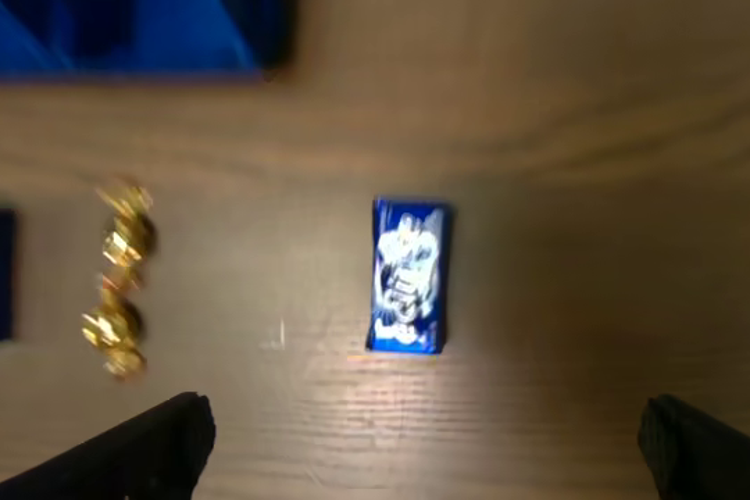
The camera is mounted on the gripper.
(1) Quick one: is the blue wrapper at (406, 275) leftward of the tool tip?
Solution: Yes.
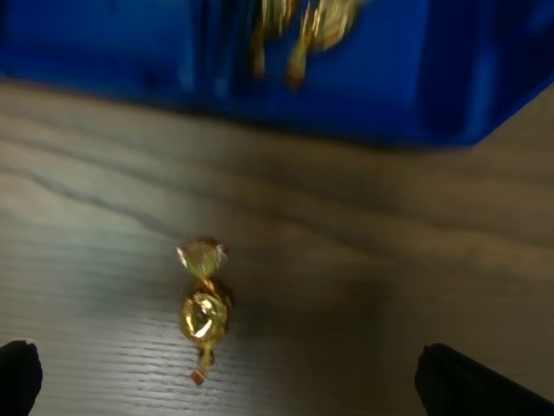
(2) Quick one: is the blue tray at (433, 85) leftward of the tool tip?
Solution: No.
